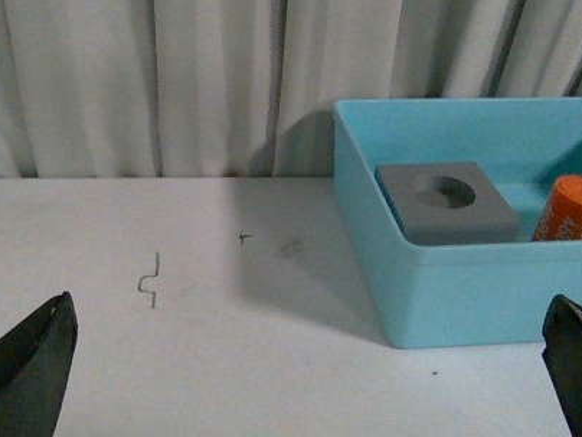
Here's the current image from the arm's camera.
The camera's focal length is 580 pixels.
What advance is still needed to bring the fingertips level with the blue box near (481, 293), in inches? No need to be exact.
9 inches.
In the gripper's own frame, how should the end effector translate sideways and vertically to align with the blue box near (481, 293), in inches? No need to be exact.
Right: 6 inches / down: 8 inches.
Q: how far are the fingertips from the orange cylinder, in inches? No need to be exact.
16 inches.
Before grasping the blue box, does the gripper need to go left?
No.
